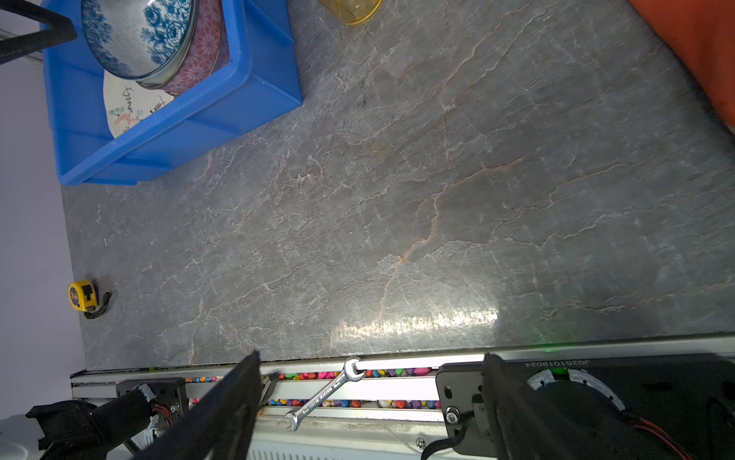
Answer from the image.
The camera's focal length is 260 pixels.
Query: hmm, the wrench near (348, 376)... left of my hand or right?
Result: Left.
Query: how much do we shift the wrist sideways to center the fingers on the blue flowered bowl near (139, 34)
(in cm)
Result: Left: 22.1 centimeters.
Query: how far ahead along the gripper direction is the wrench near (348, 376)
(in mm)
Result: 120 millimeters.
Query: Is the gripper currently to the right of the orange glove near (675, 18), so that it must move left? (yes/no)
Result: No.
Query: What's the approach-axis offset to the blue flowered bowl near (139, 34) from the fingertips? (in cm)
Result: 24.0 centimeters.
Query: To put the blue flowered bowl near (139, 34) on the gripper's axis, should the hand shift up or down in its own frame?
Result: Up.
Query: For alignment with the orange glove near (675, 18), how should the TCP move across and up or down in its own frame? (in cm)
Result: Right: 19.7 centimeters, up: 12.2 centimeters.
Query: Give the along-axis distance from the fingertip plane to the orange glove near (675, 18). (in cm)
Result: 13.9 centimeters.
